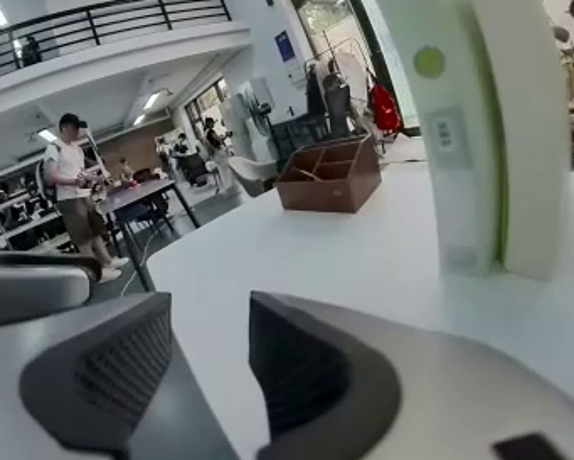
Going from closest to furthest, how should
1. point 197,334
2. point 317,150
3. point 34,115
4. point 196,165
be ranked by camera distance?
point 197,334, point 317,150, point 34,115, point 196,165

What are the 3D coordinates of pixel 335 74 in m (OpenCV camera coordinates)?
(0.605, -1.591, 2.434)

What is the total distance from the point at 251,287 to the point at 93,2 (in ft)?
15.604

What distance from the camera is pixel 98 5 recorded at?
2.063m

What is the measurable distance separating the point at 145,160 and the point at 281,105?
4.156m

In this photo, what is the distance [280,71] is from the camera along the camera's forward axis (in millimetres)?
3787

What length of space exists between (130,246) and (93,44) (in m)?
3.307

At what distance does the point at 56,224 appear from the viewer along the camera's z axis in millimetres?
3025

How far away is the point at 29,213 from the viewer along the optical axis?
102.85 inches

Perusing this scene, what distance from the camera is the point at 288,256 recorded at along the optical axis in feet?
1.478

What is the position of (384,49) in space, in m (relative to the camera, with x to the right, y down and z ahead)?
(1.447, -2.241, 2.869)

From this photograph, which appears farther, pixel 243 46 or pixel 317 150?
pixel 243 46

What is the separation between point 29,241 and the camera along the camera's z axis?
105.04 inches

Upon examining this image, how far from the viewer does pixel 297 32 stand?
3.218 meters

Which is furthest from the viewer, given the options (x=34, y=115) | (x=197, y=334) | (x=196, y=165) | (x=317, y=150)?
(x=196, y=165)

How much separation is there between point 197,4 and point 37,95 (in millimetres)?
3227

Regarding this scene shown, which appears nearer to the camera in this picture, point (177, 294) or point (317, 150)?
point (177, 294)

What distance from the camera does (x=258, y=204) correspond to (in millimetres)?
730

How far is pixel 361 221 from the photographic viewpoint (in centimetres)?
48.4

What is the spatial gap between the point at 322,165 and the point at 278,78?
162.27 inches

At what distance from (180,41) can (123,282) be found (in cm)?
356.6

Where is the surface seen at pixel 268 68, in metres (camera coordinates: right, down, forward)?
(-0.191, -2.808, 3.896)

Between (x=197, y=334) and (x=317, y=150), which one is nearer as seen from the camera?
(x=197, y=334)
